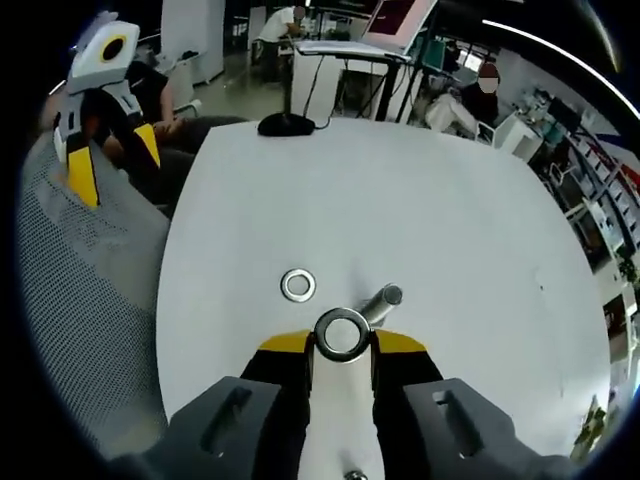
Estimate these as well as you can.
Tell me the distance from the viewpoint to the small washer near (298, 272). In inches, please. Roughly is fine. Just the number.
9
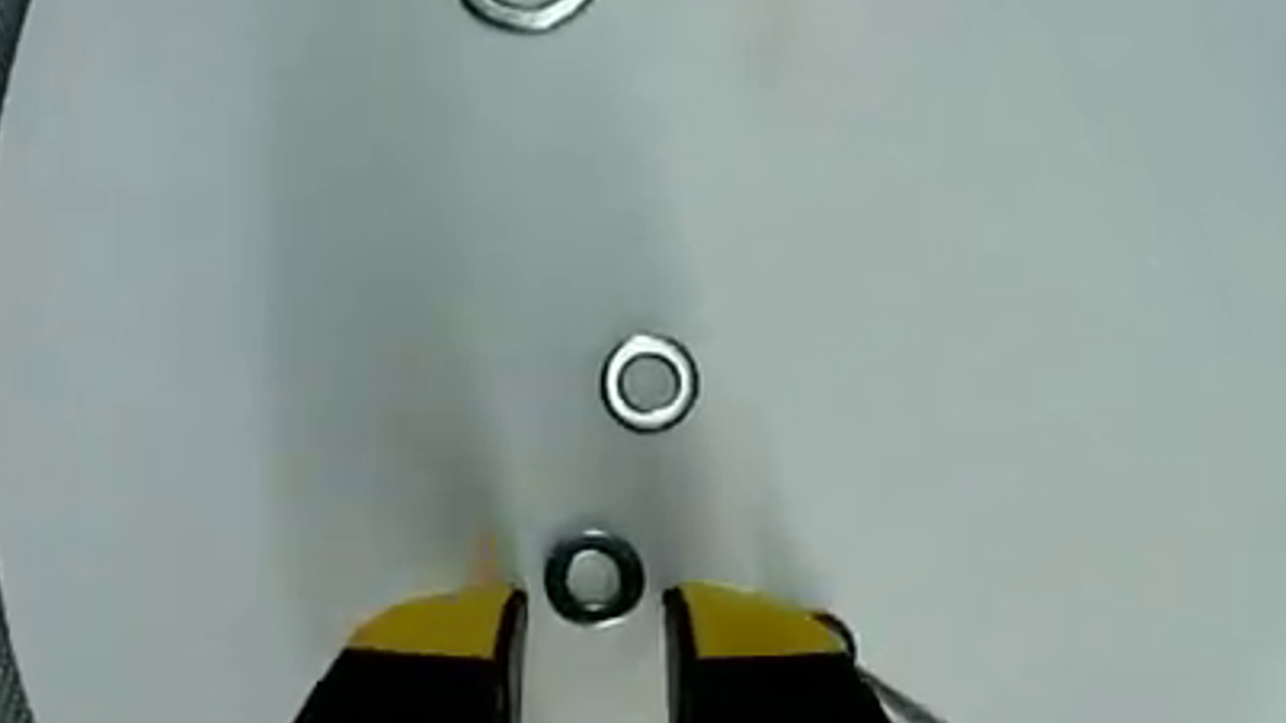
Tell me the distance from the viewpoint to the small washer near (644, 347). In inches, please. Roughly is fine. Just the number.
5
